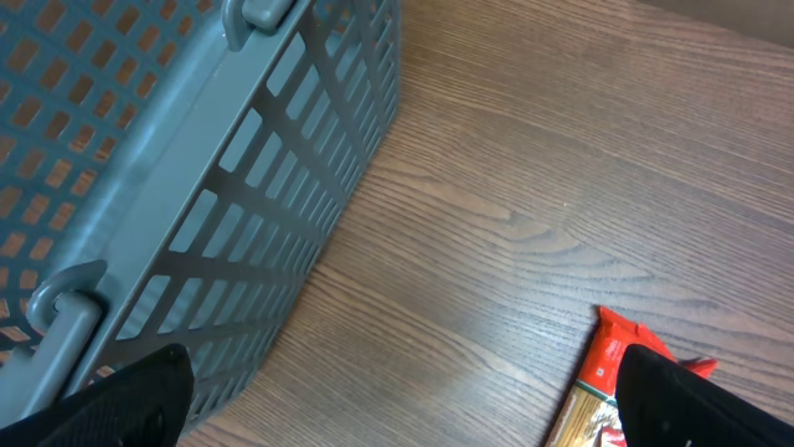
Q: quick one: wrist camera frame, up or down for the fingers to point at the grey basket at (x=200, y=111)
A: up
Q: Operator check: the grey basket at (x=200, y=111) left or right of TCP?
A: left
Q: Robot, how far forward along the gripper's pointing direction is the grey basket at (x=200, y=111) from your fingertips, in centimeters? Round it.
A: 5
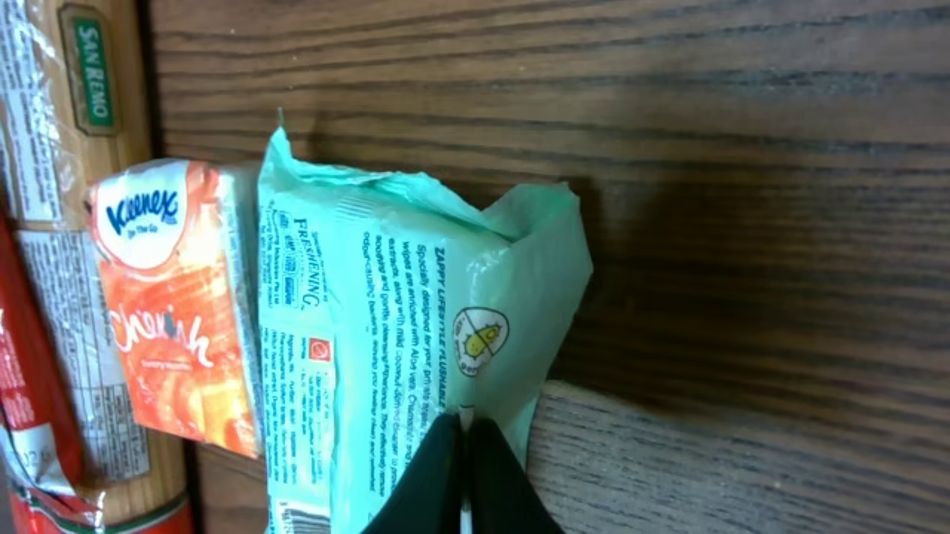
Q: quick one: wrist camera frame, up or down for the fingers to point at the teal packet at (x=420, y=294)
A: up
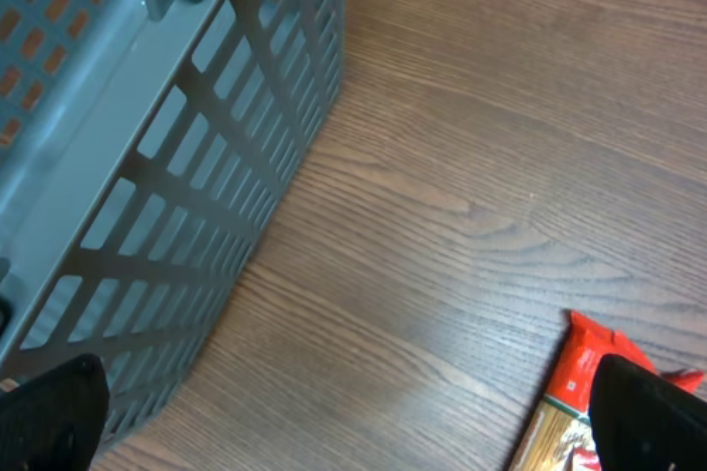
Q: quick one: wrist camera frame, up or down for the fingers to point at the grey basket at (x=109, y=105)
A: up
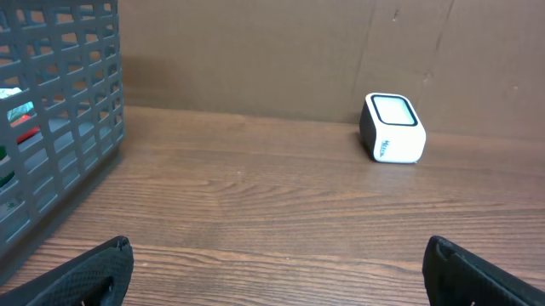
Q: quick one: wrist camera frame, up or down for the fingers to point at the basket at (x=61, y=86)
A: up
